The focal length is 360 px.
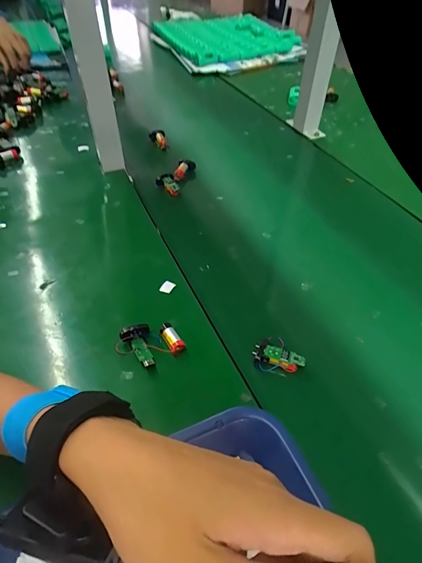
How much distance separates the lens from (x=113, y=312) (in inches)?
17.31

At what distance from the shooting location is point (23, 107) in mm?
824

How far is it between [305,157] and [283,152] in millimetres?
50

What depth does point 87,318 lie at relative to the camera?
42.5 centimetres

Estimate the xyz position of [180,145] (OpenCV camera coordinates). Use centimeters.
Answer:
(-6.4, -28.8, 76.0)

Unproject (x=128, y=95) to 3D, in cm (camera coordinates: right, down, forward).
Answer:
(-34.9, -79.0, 152.3)

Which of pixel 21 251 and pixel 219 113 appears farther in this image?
pixel 219 113

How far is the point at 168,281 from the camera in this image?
0.477m

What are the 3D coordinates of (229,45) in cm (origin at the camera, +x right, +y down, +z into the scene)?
(6.0, -78.3, 118.8)

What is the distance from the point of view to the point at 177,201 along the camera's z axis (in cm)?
61.8

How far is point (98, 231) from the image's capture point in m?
0.549

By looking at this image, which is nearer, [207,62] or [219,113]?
[219,113]

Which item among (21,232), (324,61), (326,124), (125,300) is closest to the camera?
(125,300)

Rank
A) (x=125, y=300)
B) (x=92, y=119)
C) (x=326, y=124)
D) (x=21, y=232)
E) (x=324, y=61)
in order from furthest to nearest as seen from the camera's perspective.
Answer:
(x=326, y=124) > (x=324, y=61) > (x=92, y=119) > (x=21, y=232) > (x=125, y=300)

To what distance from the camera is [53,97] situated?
0.868 metres

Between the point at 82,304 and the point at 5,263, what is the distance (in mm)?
140

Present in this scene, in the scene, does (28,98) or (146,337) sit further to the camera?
(28,98)

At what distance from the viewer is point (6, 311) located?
1.398ft

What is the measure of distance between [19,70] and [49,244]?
0.672 metres

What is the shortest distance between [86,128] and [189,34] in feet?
2.758

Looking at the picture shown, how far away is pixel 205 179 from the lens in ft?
2.201

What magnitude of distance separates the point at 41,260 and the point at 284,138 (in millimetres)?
573

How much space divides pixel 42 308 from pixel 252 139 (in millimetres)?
592
